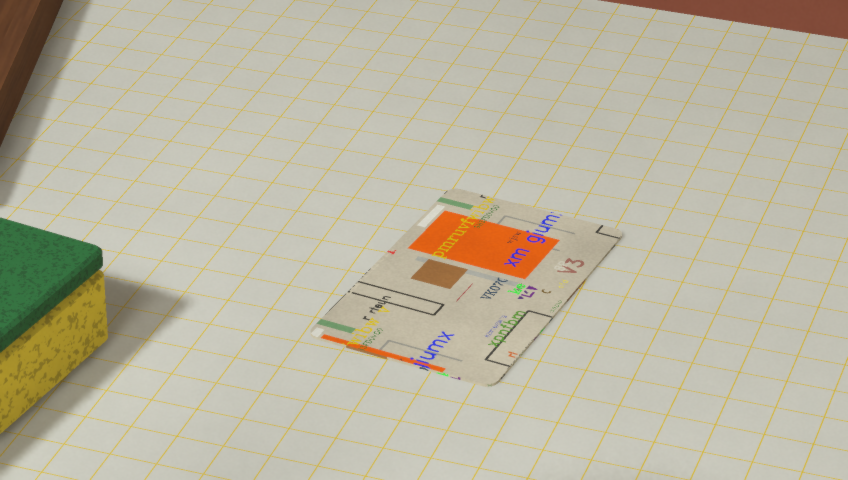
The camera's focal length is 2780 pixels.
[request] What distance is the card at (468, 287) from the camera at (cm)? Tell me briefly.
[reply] Maybe 74.4 cm.
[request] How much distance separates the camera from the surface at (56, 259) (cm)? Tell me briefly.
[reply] 70.1 cm from the camera.
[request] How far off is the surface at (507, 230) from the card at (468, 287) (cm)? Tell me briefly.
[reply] About 3.2 cm.
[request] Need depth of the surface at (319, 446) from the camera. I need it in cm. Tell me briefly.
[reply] It's 68.3 cm away.
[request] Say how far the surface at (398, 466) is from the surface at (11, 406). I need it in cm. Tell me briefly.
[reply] Somewhere around 9.7 cm.
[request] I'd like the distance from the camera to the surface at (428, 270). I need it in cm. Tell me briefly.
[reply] Roughly 75.1 cm from the viewpoint.
